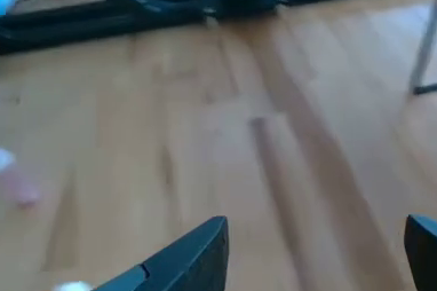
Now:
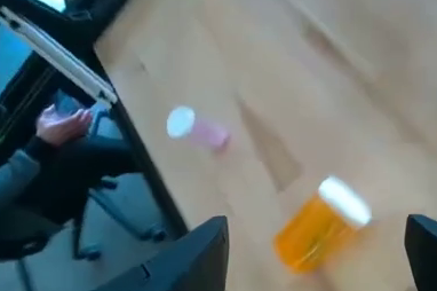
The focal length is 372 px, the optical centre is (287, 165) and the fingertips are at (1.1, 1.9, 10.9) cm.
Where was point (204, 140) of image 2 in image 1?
[11, 189]
